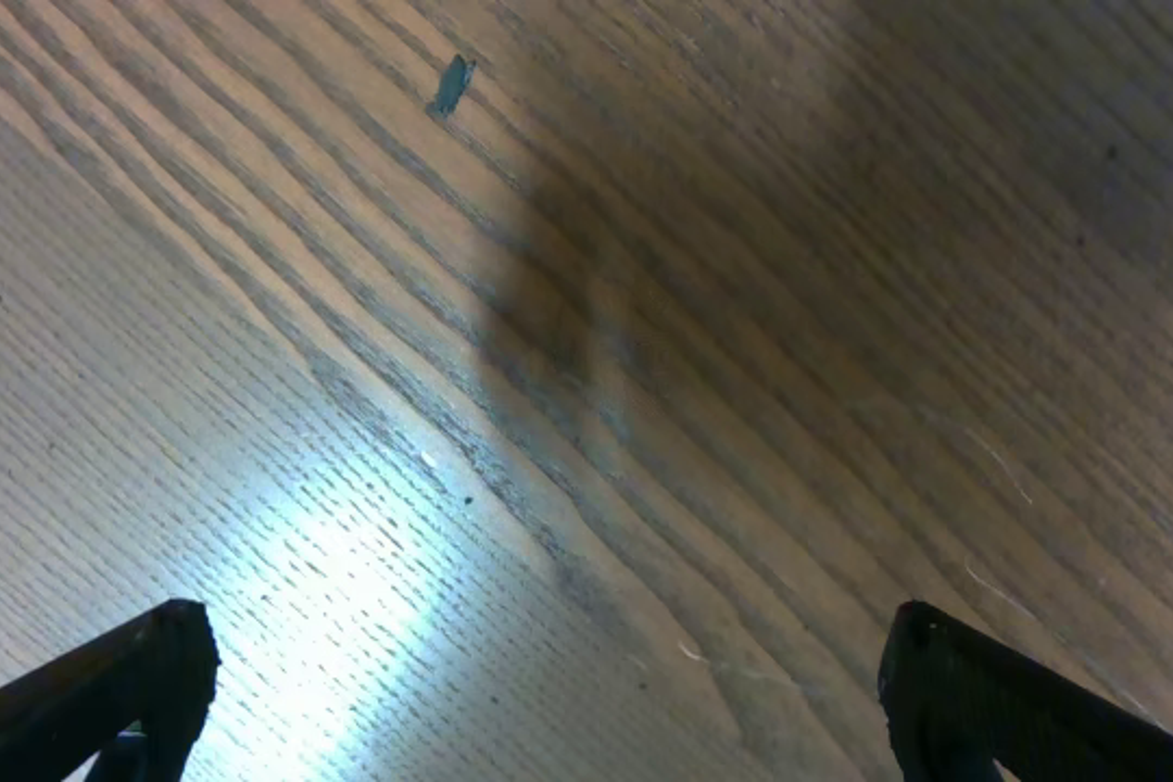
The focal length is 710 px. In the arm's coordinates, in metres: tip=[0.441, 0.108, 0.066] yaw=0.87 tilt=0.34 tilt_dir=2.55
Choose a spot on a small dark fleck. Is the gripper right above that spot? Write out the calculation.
Small dark fleck: pixel (455, 79)
Where the gripper would land: (543, 489)
Error right in the picture ≈ -0.021 m
Error up in the picture ≈ 0.098 m
Picture right, in the arm's axes = (cos(yaw), sin(yaw)) = (cos(0.87), sin(0.87)) = (0.645, 0.764)
Picture up, in the arm's axes = (-sin(yaw), cos(yaw)) = (-0.764, 0.645)
Move = error right × picture right + error up × picture up = -0.021 × (0.645, 0.764) + 0.098 × (-0.764, 0.645) = (-0.088, 0.047) m
New position = tip + move = (0.441, 0.108) + (-0.088, 0.047) = (0.353, 0.155) m
Distance to move = √((-0.088)² + 0.047²) = 0.100 m
Lined up (within 0.02 m)? 0.100 ≥ 0.02, so no
